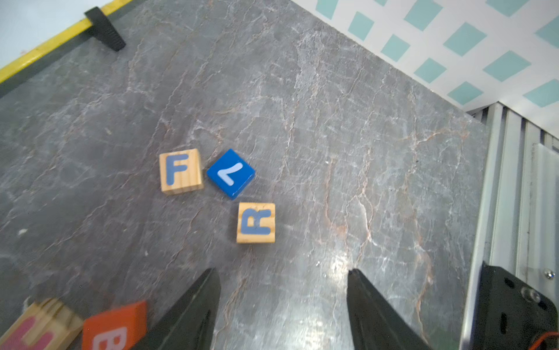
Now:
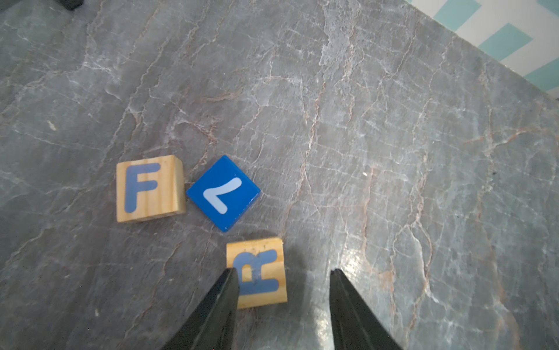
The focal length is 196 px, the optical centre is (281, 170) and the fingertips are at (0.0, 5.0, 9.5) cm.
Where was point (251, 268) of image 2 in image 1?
[253, 218]
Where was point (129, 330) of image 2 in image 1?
[168, 263]
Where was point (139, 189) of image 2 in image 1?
[175, 170]
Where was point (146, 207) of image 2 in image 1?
[180, 181]
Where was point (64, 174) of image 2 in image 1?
[119, 163]
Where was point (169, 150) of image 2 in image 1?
[191, 146]
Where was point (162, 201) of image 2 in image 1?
[190, 178]
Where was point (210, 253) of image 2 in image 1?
[222, 214]
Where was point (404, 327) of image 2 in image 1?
[354, 261]
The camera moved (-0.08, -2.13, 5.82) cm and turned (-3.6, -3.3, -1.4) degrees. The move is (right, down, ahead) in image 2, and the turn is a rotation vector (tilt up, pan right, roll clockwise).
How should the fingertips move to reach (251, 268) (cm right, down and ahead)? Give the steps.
Same point in image 1: (253, 218)
Lens distortion: small
Corrected for the turn = (253, 218) rotated by (3.6, 3.3, 1.4) degrees = (264, 204)
Parallax in y = 204 - 268 = -64 px
Pixels from centre = 204 - 170 = 34 px
Depth = (focal length · move down - pixels from centre · move ahead) / parallax = (196 · (-2.13) - 34 · 5.82) / (-64) = (-417.48 - 197.88) / (-64) = -615.36 / (-64) = 9.6 cm
Right of the camera ≈ -1.5 cm
Down from the camera ≈ 4.5 cm
From the fingertips = (right, down, depth) - fingertips = (-1.5, 4.5, 9.6) - (0.0, 5.0, 9.5) = (-1.5, -0.5, 0.1) cm
If I closed now, would that point be between the fingertips? yes
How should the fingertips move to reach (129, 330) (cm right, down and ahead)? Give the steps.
Same point in image 1: (168, 263)
Lens distortion: small
Corrected for the turn = (168, 263) rotated by (3.6, 3.3, 1.4) degrees = (183, 243)
Parallax in y = 243 - 330 = -87 px
Pixels from centre = 243 - 170 = 73 px
Depth = (focal length · move down - pixels from centre · move ahead) / parallax = (196 · (-2.13) - 73 · 5.82) / (-87) = (-417.48 - 424.86) / (-87) = -842.34 / (-87) = 9.7 cm
Right of the camera ≈ -7.6 cm
Down from the camera ≈ 7.4 cm
From the fingertips = (right, down, depth) - fingertips = (-7.6, 7.4, 9.7) - (0.0, 5.0, 9.5) = (-7.6, 2.4, 0.2) cm
If I closed now, would that point be between the fingertips? no
